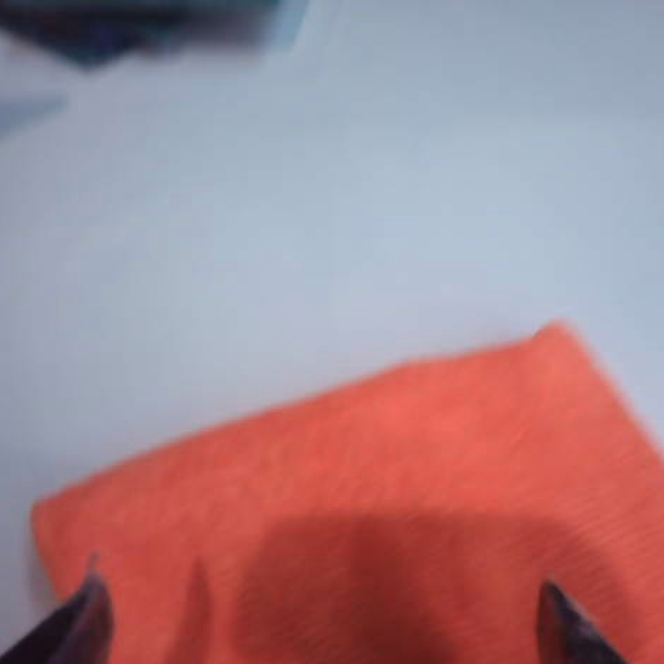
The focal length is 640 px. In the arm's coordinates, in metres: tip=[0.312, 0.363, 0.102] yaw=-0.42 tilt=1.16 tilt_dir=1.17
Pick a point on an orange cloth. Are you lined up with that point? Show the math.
Orange cloth: at (368, 531)
Going straight down, the gripper lands at: (350, 649)
Offset right in the picture ≈ 0.004 m
Offset up in the picture ≈ 0.024 m
Picture right, in the arm's axes = (cos(yaw), sin(yaw)) = (cos(-0.42), sin(-0.42)) = (0.913, -0.408)
Picture up, in the arm's axes = (-sin(yaw), cos(yaw)) = (0.408, 0.913)
Move = offset right × picture right + offset up × picture up = 0.004 × (0.913, -0.408) + 0.024 × (0.408, 0.913) = (0.013, 0.020) m
Goal = tip + move = (0.312, 0.363) + (0.013, 0.020) = (0.325, 0.383) m
Length of the move = √(0.013² + 0.020²) = 0.024 m
Lined up (within 0.02 m)? 0.024 ≥ 0.02, so no
